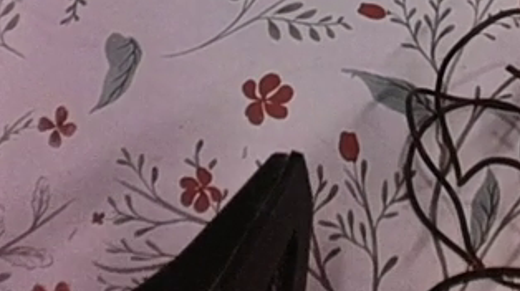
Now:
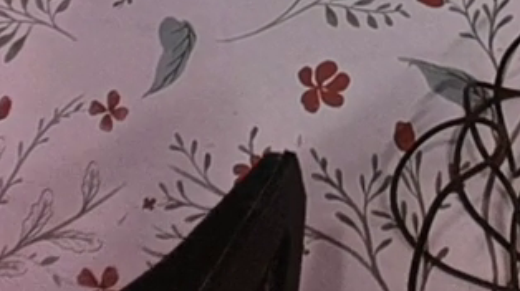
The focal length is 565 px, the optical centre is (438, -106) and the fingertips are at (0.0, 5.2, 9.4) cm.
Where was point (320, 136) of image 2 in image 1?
[265, 148]
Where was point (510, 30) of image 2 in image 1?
[452, 39]
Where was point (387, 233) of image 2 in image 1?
[335, 242]
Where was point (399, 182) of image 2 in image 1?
[345, 192]
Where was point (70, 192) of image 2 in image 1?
[20, 208]
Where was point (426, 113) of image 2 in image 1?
[369, 122]
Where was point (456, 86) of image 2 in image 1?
[398, 95]
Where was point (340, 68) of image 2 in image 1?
[283, 80]
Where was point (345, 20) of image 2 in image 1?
[287, 33]
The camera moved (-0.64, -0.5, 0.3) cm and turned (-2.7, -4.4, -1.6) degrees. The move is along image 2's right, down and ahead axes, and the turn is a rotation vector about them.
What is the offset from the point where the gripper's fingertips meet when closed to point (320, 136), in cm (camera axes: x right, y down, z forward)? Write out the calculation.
In image 1: (265, 148)
Lens distortion: too large to triangulate
Depth by eye: about 15.4 cm
Right of the camera: about -3.5 cm
Down from the camera: about 7.1 cm
Offset = (right, down, depth) - fingertips = (-3.5, 7.1, 15.4) - (0.0, 5.2, 9.4) = (-3.5, 1.9, 6.0) cm
Would closing now pinch that exact spot? no
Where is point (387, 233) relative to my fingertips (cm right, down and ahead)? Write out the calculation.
In image 1: (335, 242)
Lens distortion: too large to triangulate
Depth by eye: about 13.9 cm
Right of the camera: about -1.4 cm
Down from the camera: about 9.5 cm
Offset = (right, down, depth) - fingertips = (-1.4, 9.5, 13.9) - (0.0, 5.2, 9.4) = (-1.4, 4.3, 4.5) cm
Would closing now pinch that exact spot? no
